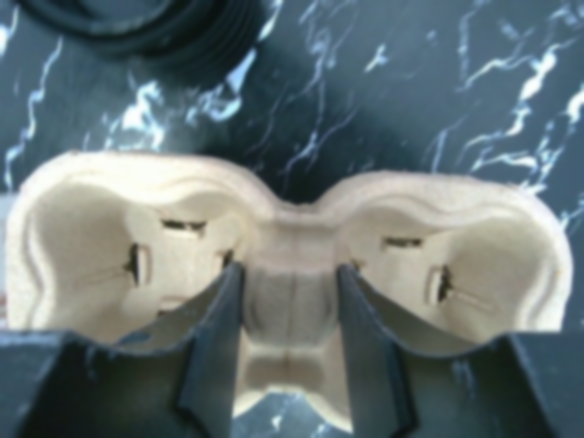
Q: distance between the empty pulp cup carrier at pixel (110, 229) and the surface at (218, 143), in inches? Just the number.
3.7

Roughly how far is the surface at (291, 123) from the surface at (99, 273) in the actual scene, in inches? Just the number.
5.4

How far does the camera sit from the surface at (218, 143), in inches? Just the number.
8.9

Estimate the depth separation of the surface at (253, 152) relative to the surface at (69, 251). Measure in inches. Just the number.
3.5

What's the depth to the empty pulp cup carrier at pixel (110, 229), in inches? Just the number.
6.2

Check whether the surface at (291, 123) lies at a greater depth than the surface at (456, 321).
yes

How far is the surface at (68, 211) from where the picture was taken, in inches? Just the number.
5.4

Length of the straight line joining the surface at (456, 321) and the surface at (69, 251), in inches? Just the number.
6.8

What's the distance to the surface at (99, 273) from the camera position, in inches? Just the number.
6.1

